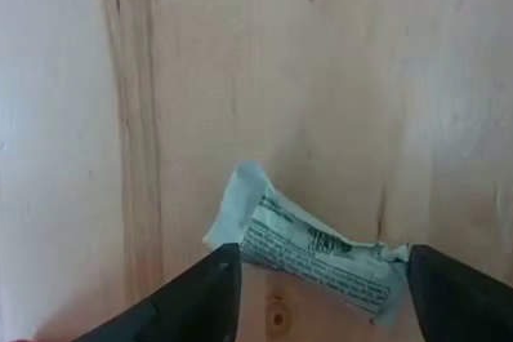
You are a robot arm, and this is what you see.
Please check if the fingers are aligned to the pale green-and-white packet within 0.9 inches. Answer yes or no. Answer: yes
